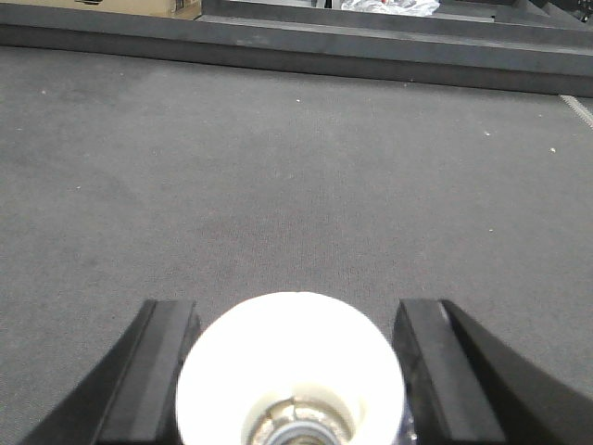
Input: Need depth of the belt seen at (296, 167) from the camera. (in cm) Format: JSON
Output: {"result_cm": 63.6}
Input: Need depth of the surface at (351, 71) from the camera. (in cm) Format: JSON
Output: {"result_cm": 89.4}
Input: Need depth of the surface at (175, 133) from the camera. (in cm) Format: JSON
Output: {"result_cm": 68.2}
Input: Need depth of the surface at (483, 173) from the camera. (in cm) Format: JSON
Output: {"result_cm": 65.8}
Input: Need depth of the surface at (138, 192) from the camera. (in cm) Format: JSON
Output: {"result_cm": 56.3}
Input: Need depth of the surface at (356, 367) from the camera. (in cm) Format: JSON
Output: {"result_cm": 10.3}
